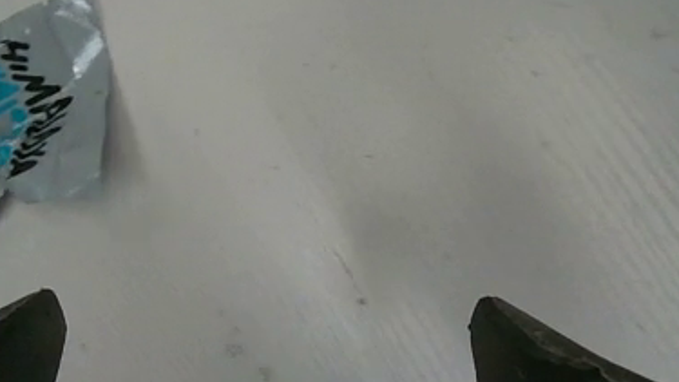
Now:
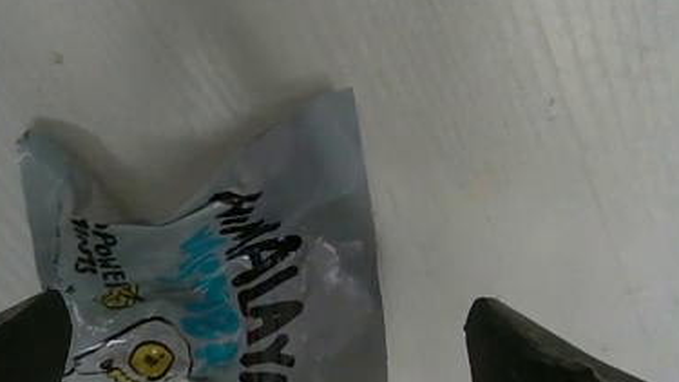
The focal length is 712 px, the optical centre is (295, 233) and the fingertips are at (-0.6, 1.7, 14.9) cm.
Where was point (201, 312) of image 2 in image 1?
[3, 134]
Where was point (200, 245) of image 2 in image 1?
[1, 85]
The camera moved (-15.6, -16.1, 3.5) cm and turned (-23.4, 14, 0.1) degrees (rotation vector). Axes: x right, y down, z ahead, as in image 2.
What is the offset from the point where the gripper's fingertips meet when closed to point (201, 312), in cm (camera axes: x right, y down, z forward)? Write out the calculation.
Same point in image 1: (3, 134)
Lens distortion: small
With the camera's turn undone = (3, 134) rotated by (23.4, -14, -0.1) degrees = (-310, -249)
Shift in y = -249 - 312 = -561 px
Pixels from centre = -249 - 233 = -482 px
Depth = (focal length * move down - pixels from centre * move ahead) / shift = (712 * (-16.1) - (-482) * 3.5) / (-561) = (-11463.2 - (-1687)) / (-561) = -9776.2 / (-561) = 17.4 cm
Right of the camera = (x - centre x) * depth / focal length = (201 - 295) * 17.4 / 712 = -2.3 cm
Down from the camera = (y - centre y) * depth / focal length = (312 - 233) * 17.4 / 712 = 1.9 cm
Offset = (right, down, depth) - fingertips = (-2.3, 1.9, 17.4) - (-0.6, 1.7, 14.9) = (-1.7, 0.2, 2.5) cm
Between the fingers? no
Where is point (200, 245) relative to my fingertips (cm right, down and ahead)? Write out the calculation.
Same point in image 1: (1, 85)
Lens distortion: small
With the camera's turn undone = (1, 85) rotated by (23.4, -14, -0.1) degrees = (-333, -331)
Shift in y = -331 - 245 = -576 px
Pixels from centre = -331 - 233 = -564 px
Depth = (focal length * move down - pixels from centre * move ahead) / shift = (712 * (-16.1) - (-564) * 3.5) / (-576) = (-11463.2 - (-1974)) / (-576) = -9489.2 / (-576) = 16.5 cm
Right of the camera = (x - centre x) * depth / focal length = (200 - 295) * 16.5 / 712 = -2.2 cm
Down from the camera = (y - centre y) * depth / focal length = (245 - 233) * 16.5 / 712 = 0.3 cm
Offset = (right, down, depth) - fingertips = (-2.2, 0.3, 16.5) - (-0.6, 1.7, 14.9) = (-1.6, -1.4, 1.6) cm
Between the fingers? no
